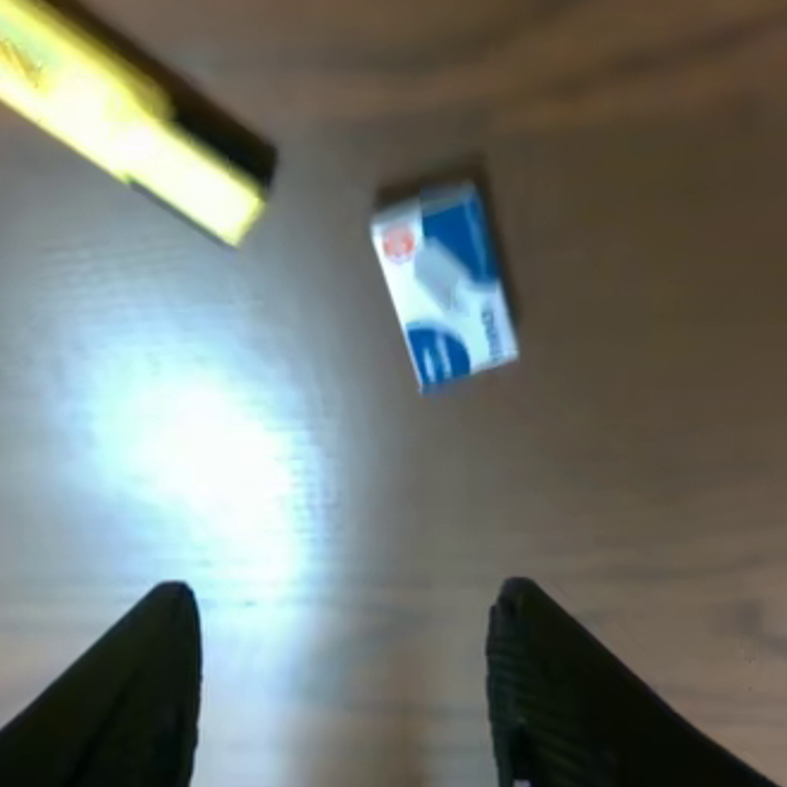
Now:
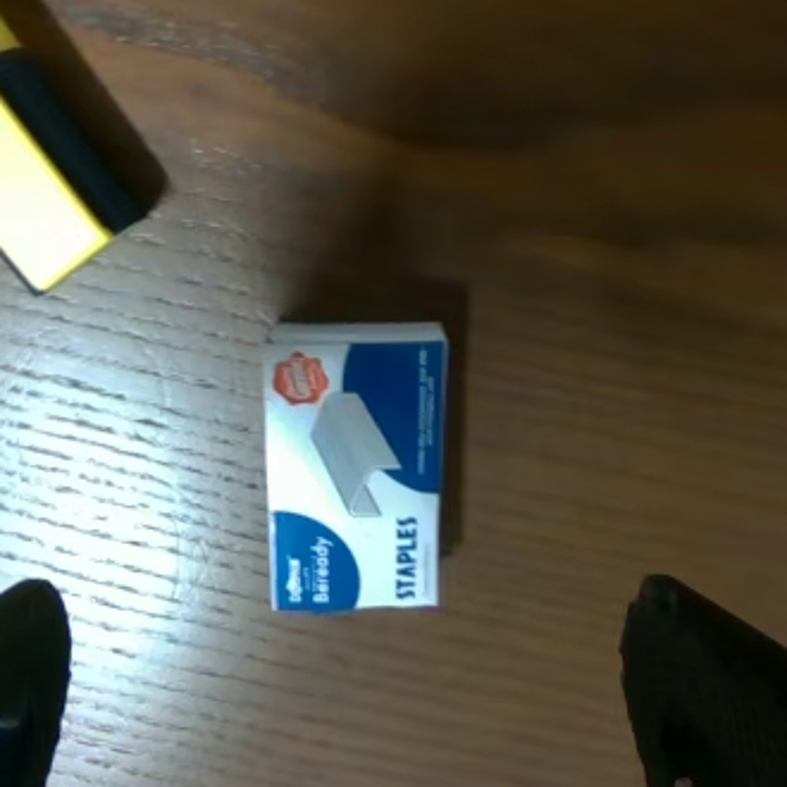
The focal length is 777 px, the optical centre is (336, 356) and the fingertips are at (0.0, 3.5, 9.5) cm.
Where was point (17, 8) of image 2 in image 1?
[165, 80]
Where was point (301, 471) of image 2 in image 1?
[414, 300]
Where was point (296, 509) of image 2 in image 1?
[418, 324]
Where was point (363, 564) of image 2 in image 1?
[468, 345]
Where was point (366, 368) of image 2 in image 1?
[435, 226]
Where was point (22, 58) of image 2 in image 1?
[180, 109]
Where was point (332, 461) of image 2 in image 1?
[429, 289]
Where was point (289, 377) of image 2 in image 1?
[392, 246]
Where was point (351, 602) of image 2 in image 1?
[467, 371]
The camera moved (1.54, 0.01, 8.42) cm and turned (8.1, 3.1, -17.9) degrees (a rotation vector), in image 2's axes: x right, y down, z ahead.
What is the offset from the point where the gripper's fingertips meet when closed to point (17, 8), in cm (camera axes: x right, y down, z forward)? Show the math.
Match in image 1: (165, 80)
Lens distortion: small
With the camera's turn undone = (165, 80) rotated by (-8.1, -3.1, 17.9) degrees = (203, 151)
Parallax in x = 203 - 17 = 186 px
Pixels from centre = 203 - 336 = -133 px
Depth = (focal length * move right - pixels from centre * move ahead) / parallax = (777 * 1.54 - (-133) * 8.42) / 186 = (1196.58 - (-1119.86)) / 186 = 2316.44 / 186 = 12.5 cm
Right of the camera = (x - centre x) * depth / focal length = (17 - 336) * 12.5 / 777 = -5.1 cm
Down from the camera = (y - centre y) * depth / focal length = (8 - 356) * 12.5 / 777 = -5.6 cm
Offset = (right, down, depth) - fingertips = (-5.1, -5.6, 12.5) - (0.0, 3.5, 9.5) = (-5.1, -9.1, 3.0) cm
If I closed now, would that point be between the fingertips? no
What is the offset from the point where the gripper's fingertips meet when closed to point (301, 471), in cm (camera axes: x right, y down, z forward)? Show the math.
Match in image 1: (414, 300)
Lens distortion: small
With the camera's turn undone = (414, 300) rotated by (-8.1, -3.1, 17.9) degrees = (369, 428)
Parallax in x = 369 - 301 = 68 px
Pixels from centre = 369 - 336 = 33 px
Depth = (focal length * move right - pixels from centre * move ahead) / parallax = (777 * 1.54 - 33 * 8.42) / 68 = (1196.58 - 277.86) / 68 = 918.72 / 68 = 13.5 cm
Right of the camera = (x - centre x) * depth / focal length = (301 - 336) * 13.5 / 777 = -0.6 cm
Down from the camera = (y - centre y) * depth / focal length = (471 - 356) * 13.5 / 777 = 2.0 cm
Offset = (right, down, depth) - fingertips = (-0.6, 2.0, 13.5) - (0.0, 3.5, 9.5) = (-0.6, -1.5, 4.0) cm
If I closed now, would that point be between the fingertips? no
